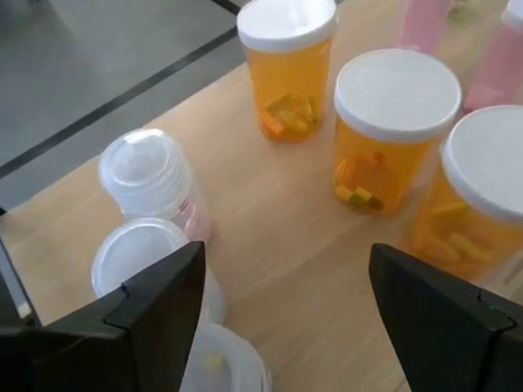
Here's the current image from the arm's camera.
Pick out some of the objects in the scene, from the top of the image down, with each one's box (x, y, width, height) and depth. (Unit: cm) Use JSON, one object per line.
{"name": "clear plastic container", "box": [238, 0, 99, 142], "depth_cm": 14.8}
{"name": "clear plastic container", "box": [398, 0, 56, 54], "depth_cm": 19.6}
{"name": "clear plastic container", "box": [333, 49, 129, 164], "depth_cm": 12.6}
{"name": "clear plastic container", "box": [99, 128, 112, 113], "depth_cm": 13.1}

